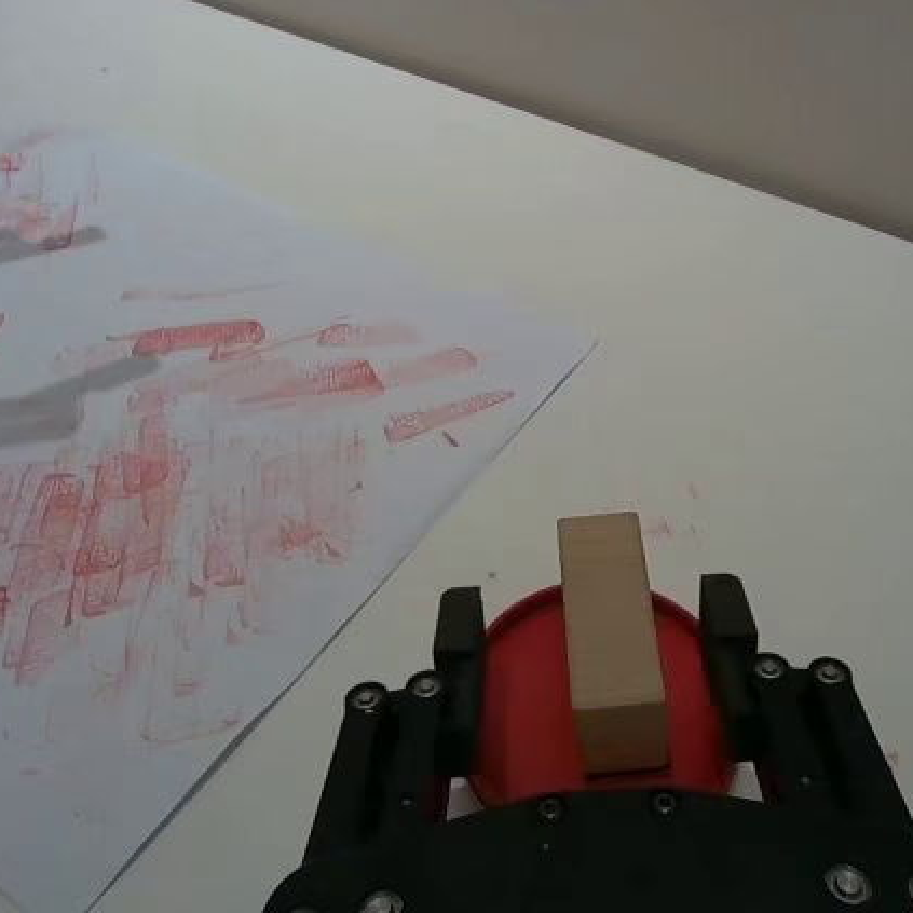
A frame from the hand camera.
Give me a length estimate for the stamp located at 609,631. (in centimeters) Use a full sentence.
Answer: Physically, the stamp located at 609,631 is about 4.6 centimeters in length.
I'd like to know the width of the stamp located at 609,631. (in centimeters) Use a full sentence.
Answer: The stamp located at 609,631 has a width of 1.6 centimeters.
Could you estimate how far the stamp located at 609,631 is from the camera (centimeters)? Use a full sentence.
Answer: From the lens, the stamp located at 609,631 is about 14.9 centimeters away.
